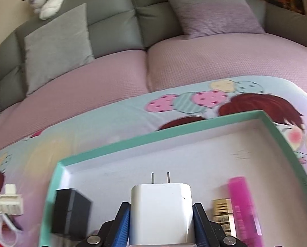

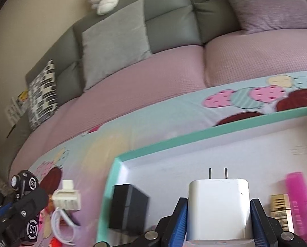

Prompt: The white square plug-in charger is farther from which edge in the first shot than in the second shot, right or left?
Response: Right

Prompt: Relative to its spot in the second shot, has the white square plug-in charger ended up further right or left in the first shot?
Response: Left

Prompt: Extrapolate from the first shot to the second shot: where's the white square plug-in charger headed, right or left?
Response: Right

